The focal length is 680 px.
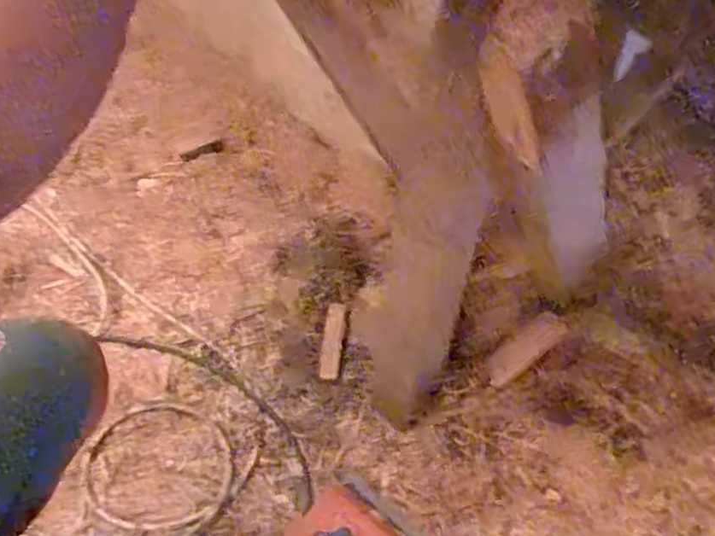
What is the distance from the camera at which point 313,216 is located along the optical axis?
3.554 feet

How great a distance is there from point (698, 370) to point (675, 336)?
37 mm

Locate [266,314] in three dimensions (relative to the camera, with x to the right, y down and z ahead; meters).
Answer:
(-0.126, 0.064, 0.942)

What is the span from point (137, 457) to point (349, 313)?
1.054 feet

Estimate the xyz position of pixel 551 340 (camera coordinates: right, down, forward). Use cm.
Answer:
(21.1, 7.9, 73.7)

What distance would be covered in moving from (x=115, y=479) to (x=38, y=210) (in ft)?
1.559

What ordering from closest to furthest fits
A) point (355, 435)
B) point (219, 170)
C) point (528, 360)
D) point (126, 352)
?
point (528, 360)
point (355, 435)
point (126, 352)
point (219, 170)

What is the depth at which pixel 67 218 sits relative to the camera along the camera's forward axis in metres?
1.076

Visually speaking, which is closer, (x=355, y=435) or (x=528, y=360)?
(x=528, y=360)

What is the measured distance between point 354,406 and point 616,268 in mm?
354

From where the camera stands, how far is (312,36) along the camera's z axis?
3.213ft

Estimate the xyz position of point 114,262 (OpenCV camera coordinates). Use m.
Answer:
(-0.368, -0.008, 1.032)

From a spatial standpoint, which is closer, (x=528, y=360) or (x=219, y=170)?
(x=528, y=360)

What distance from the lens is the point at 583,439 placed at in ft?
2.264

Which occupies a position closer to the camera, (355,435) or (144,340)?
(355,435)

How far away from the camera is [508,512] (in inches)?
27.90

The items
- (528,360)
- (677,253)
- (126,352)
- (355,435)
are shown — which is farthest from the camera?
(126,352)

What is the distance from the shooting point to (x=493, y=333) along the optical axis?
0.777 meters

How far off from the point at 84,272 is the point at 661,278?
788 millimetres

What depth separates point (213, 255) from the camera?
1.037 meters

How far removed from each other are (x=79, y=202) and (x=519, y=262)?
71.8 cm

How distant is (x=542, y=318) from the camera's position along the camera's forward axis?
747 mm

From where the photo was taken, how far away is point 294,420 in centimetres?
84.5
